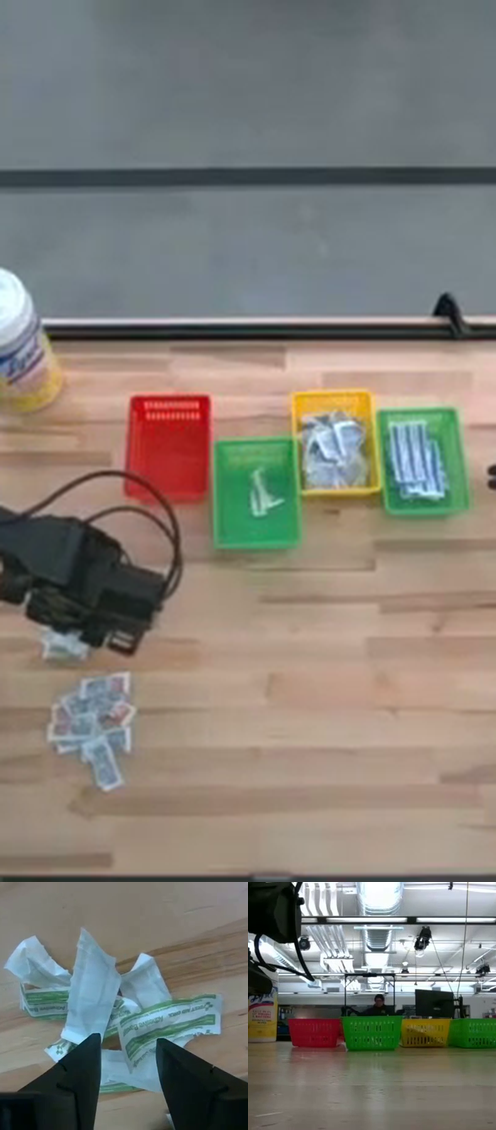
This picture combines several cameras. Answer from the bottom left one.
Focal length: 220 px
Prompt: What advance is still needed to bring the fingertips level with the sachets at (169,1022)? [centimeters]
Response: 0.7 cm

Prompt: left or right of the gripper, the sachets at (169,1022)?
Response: Right

